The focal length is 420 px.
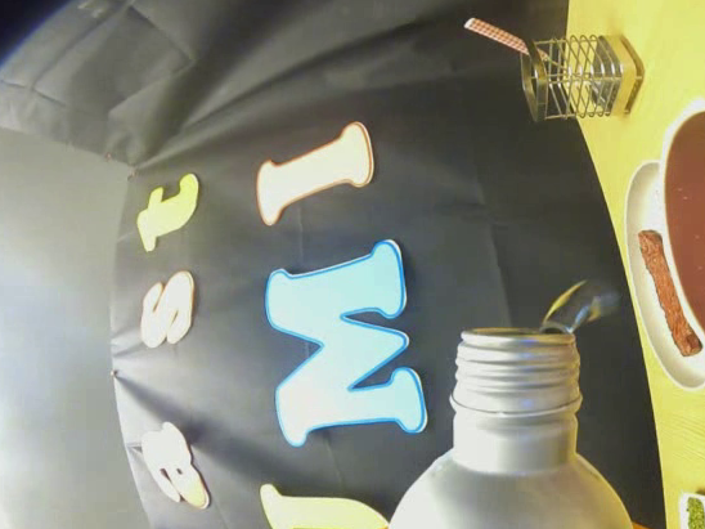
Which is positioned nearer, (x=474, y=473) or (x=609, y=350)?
(x=474, y=473)

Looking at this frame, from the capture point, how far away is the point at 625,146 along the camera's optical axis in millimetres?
415

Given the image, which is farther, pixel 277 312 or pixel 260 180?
pixel 260 180

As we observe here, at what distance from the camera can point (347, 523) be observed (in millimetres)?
556

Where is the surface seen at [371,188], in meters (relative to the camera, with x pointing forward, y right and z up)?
(0.733, 0.025, 0.151)

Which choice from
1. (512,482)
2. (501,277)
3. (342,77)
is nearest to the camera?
(512,482)

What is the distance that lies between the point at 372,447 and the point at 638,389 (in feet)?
1.325

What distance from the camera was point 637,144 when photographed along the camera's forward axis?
1.242 ft

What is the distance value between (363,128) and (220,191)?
358mm

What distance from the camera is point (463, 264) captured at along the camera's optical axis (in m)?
0.608

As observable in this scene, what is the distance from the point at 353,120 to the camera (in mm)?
812

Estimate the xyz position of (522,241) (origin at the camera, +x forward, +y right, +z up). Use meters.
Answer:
(0.579, 0.242, 0.044)

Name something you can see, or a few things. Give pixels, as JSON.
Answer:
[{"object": "small saucer", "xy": [642, 260]}]

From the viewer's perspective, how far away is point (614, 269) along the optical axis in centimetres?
50.5

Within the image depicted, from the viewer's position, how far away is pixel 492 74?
2.345ft

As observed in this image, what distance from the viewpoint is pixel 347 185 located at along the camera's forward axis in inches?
29.89

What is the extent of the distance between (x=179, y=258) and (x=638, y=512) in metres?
1.052

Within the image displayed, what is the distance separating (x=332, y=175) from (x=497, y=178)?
304 millimetres
